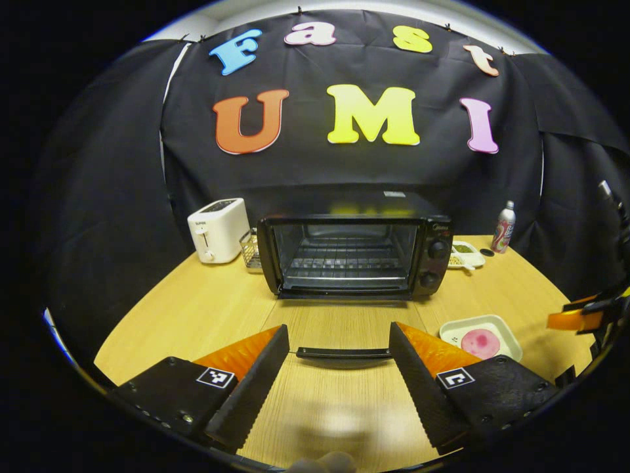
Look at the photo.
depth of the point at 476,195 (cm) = 63
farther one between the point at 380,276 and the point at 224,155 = point at 224,155
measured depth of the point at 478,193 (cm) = 62
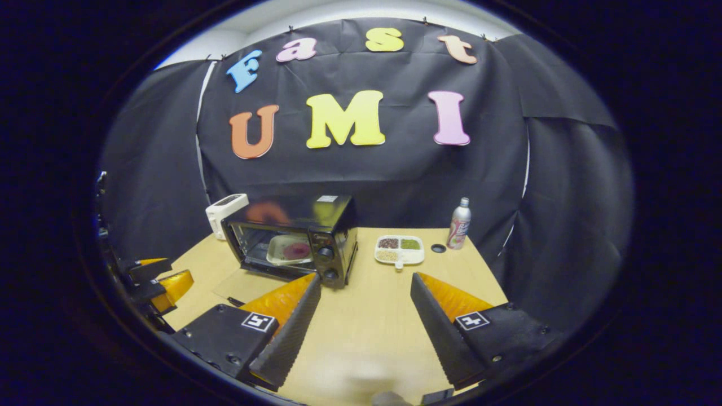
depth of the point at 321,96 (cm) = 64
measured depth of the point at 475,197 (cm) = 69
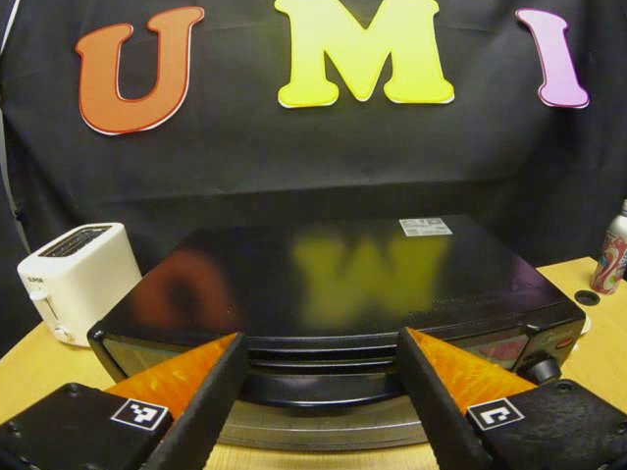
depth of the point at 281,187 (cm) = 53
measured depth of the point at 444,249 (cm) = 23
